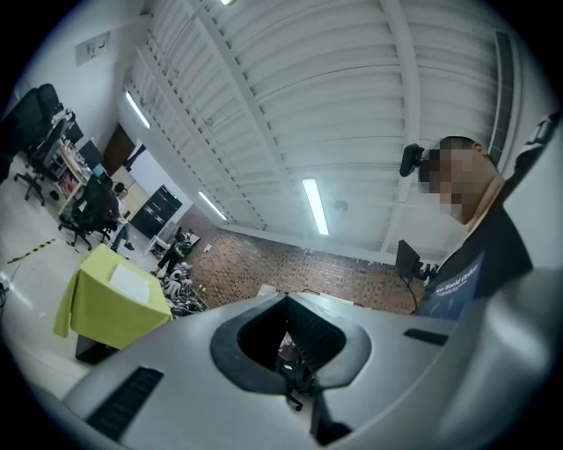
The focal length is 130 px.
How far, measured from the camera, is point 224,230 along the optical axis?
4734 mm

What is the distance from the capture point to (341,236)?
110.02 inches

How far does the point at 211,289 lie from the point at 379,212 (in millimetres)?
4262

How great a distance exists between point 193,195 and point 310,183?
13.511 feet

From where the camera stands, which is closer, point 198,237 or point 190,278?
point 190,278

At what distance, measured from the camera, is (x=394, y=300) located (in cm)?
170.0

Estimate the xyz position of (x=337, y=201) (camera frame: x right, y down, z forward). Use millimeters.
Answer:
(725, -344, 1726)

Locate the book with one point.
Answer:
(130, 284)

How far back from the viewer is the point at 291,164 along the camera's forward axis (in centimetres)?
195.3

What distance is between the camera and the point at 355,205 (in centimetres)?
200.6

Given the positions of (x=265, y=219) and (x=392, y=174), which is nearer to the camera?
(x=392, y=174)

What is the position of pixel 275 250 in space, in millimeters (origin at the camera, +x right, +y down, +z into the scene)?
(-211, 590, 3326)

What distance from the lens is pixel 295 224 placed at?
3.26 meters

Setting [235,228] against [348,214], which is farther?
[235,228]

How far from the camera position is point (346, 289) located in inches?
84.74

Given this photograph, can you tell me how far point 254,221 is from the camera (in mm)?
3812

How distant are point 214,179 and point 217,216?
6.026 ft

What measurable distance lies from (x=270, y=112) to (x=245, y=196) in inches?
82.78
